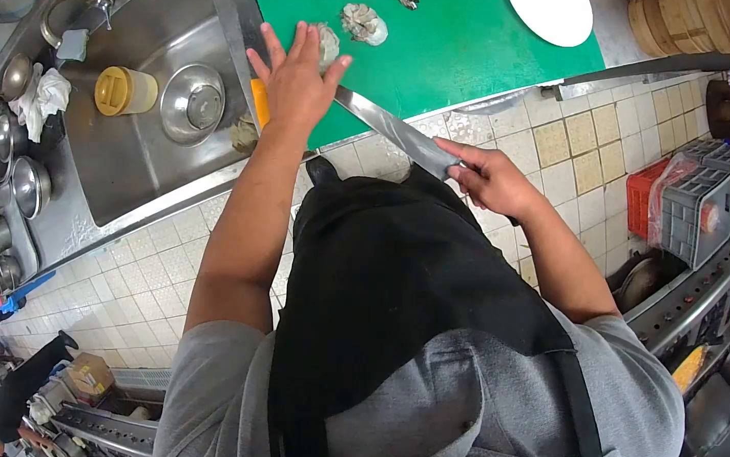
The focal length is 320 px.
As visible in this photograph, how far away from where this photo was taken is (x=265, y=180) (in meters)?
0.342

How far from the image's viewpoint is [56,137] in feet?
1.555

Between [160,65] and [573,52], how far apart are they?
107.5cm

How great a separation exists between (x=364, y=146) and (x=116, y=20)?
1.074m

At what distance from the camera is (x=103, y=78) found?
1.862ft

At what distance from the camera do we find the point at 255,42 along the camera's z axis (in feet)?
1.439

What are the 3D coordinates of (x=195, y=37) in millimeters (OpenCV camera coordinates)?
(-487, -553, 698)

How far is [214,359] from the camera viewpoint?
0.733 feet

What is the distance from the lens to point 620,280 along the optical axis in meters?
1.362

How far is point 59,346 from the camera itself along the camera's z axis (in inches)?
72.32

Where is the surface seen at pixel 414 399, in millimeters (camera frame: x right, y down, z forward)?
(31, 102, 168)

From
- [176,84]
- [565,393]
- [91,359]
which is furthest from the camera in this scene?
[91,359]

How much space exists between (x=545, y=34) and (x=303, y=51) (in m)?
0.406

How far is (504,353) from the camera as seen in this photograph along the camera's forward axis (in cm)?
18.7

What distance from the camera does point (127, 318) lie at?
1.634m

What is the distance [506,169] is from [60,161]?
3.142 ft

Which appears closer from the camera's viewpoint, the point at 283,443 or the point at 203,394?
the point at 283,443

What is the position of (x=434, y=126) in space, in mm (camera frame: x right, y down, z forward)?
(303, -427, 1273)

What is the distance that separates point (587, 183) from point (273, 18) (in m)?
1.605

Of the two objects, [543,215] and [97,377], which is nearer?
[543,215]

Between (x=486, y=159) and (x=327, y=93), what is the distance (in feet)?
0.755

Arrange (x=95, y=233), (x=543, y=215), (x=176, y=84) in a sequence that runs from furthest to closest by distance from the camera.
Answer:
(x=176, y=84) > (x=95, y=233) > (x=543, y=215)

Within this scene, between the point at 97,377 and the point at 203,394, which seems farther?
the point at 97,377
